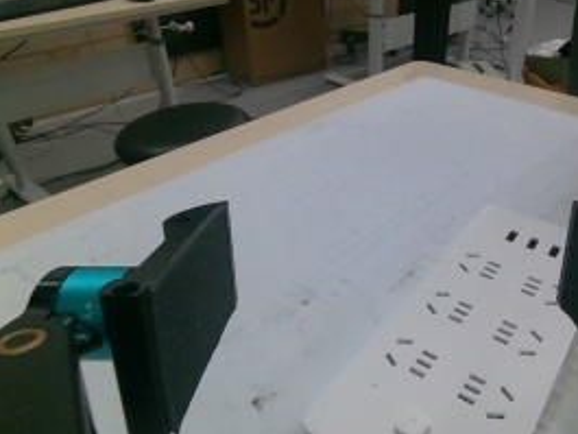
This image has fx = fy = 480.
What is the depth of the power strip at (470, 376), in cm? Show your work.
Real span ≈ 8.5 cm
Endpoints: (397, 313), (530, 428)
Apparent span = sqrt((530 - 397)^2 + (428 - 313)^2) = 176 px
Distance from the camera = focal length * real span / apparent span = 480 * 8.5 / 176 = 23.2 cm
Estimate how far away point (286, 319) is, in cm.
29.4
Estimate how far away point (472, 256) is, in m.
0.297
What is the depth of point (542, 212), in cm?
38.9
